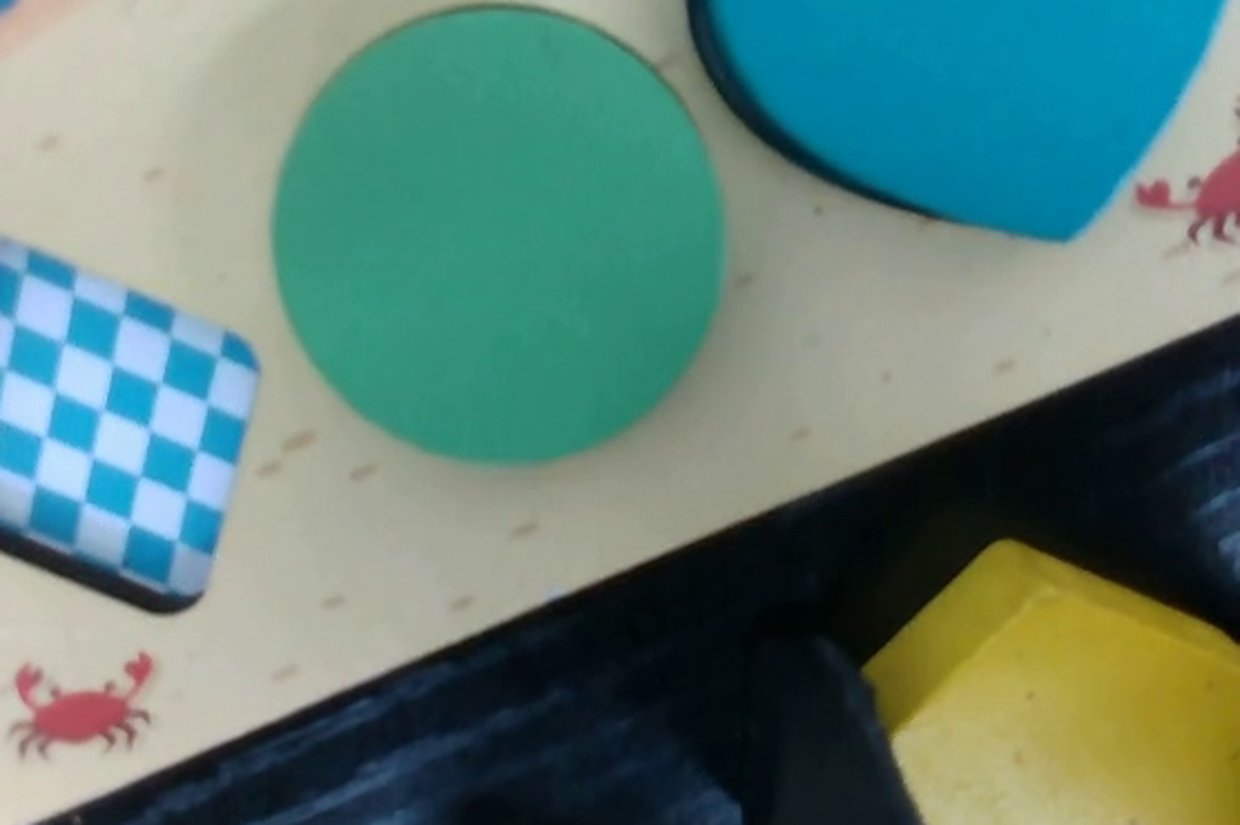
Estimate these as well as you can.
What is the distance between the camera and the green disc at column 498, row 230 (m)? 0.098
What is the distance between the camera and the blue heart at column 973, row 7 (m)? 0.095
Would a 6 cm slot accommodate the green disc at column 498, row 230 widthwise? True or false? true
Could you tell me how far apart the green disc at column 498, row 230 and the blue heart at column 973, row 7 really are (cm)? 3.7
